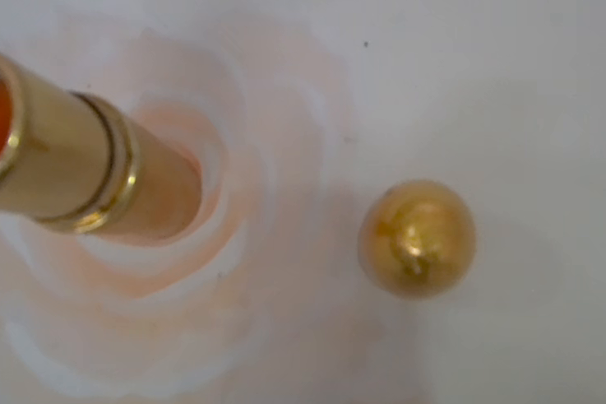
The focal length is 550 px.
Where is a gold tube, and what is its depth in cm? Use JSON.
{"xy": [81, 172], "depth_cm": 7.0}
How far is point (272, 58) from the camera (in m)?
0.116
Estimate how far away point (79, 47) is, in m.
0.119
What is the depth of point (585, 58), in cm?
11.3
